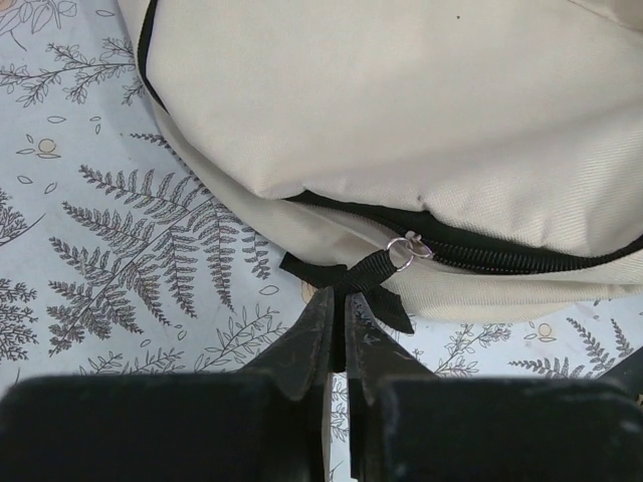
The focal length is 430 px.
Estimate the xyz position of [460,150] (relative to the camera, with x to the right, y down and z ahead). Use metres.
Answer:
(0.064, -0.041, 0.193)

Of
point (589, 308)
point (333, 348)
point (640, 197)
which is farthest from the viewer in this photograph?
point (589, 308)

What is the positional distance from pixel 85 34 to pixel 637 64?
288mm

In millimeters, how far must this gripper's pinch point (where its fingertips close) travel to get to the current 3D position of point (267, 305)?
76

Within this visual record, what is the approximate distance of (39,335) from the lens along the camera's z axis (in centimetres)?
20.4

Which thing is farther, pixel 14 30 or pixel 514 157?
pixel 14 30

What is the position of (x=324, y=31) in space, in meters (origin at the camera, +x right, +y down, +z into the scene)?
(0.002, -0.098, 0.202)

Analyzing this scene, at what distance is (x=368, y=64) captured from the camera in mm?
204

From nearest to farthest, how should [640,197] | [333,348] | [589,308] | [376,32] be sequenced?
[333,348] → [640,197] → [376,32] → [589,308]

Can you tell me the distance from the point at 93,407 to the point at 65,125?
8.96 inches

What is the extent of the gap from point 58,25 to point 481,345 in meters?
0.275

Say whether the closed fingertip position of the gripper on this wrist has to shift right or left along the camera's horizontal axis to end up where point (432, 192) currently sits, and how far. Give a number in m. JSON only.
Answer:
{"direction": "right", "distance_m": 0.032}

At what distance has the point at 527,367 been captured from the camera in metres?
0.225

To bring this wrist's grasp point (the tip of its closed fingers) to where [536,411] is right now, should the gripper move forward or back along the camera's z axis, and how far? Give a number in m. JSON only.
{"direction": "back", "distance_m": 0.118}

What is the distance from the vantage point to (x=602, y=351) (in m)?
0.231

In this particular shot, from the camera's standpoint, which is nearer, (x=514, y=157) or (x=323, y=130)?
(x=514, y=157)

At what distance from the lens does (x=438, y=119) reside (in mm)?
202

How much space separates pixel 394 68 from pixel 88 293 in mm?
180

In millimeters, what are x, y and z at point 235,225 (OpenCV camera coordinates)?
(-43, -8, 222)

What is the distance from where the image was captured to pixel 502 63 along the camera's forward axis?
0.215 metres

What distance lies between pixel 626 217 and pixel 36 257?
10.07 inches

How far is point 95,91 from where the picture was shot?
225mm

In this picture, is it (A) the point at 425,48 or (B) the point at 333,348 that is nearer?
(B) the point at 333,348

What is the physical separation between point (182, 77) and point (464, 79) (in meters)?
0.132

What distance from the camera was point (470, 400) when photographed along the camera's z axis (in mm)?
32

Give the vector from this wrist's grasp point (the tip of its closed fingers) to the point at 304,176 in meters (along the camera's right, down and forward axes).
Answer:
(-0.013, -0.046, 0.025)

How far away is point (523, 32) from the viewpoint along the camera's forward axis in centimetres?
21.9
